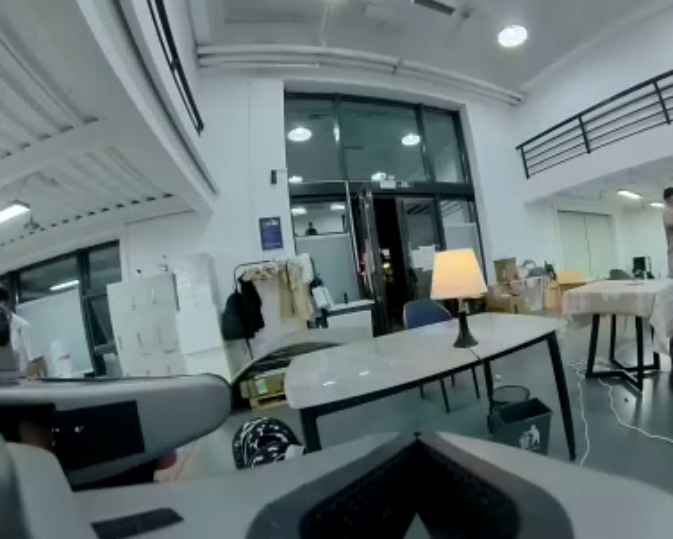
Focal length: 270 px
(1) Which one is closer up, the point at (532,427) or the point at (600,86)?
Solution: point at (532,427)
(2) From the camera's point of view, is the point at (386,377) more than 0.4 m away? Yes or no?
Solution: Yes
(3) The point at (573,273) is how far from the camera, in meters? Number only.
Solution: 4.02
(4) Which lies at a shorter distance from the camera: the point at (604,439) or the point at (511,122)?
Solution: point at (604,439)
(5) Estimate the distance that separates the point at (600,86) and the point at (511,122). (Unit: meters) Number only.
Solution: 2.09
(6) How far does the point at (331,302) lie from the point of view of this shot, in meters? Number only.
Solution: 3.72
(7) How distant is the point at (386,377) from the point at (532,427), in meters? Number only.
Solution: 0.82
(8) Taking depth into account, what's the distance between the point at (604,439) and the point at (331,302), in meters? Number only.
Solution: 3.30
